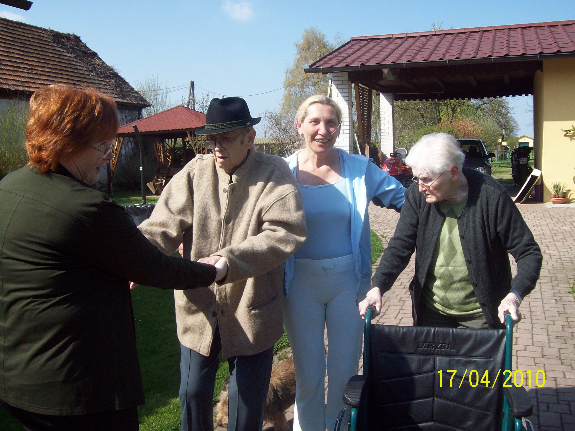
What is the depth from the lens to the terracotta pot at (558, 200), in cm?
1268.5
